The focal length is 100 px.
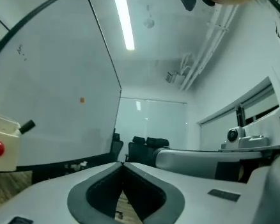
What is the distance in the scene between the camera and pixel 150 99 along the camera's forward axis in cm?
306.9

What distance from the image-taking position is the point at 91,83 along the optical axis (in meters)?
0.575

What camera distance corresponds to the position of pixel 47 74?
0.249 m

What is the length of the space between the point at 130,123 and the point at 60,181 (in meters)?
2.831

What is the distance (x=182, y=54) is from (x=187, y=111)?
1707mm

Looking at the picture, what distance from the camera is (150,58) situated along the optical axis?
291.9 centimetres

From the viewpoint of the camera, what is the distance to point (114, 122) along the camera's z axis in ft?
4.048

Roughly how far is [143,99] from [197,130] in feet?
6.214

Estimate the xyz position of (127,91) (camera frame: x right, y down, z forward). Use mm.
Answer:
(-424, -674, 3142)

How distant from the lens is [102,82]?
2.425ft

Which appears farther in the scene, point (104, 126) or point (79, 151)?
point (104, 126)

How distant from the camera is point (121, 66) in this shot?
325.4 cm

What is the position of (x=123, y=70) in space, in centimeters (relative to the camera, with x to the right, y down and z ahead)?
(-55.4, -150.3, 330.7)

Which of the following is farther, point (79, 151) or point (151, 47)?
point (151, 47)

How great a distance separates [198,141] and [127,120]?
222.1cm

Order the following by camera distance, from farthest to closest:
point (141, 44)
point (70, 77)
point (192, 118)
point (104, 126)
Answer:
1. point (192, 118)
2. point (141, 44)
3. point (104, 126)
4. point (70, 77)

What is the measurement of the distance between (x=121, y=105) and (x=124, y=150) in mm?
1362

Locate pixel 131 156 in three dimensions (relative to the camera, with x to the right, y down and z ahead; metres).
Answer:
(-0.188, 1.098, 2.237)

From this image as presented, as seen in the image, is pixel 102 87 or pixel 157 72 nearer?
pixel 102 87

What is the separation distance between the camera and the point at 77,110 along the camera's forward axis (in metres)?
0.460

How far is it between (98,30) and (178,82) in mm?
3025

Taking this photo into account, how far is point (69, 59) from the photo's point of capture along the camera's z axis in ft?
1.142

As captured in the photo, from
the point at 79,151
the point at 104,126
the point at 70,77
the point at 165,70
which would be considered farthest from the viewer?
the point at 165,70
